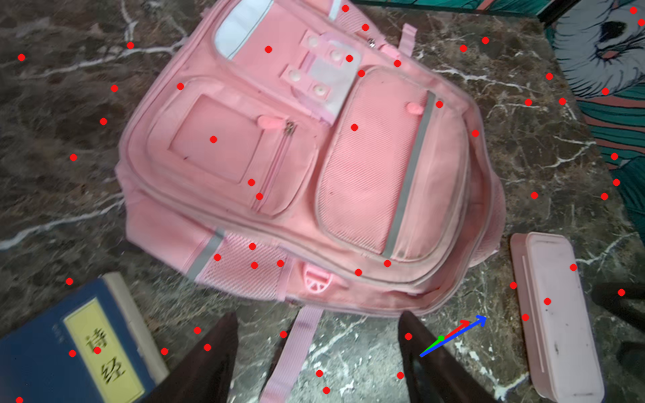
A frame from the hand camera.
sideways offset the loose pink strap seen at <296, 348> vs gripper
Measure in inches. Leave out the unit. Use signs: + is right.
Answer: -0.8
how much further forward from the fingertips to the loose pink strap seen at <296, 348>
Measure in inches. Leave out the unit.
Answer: 3.5
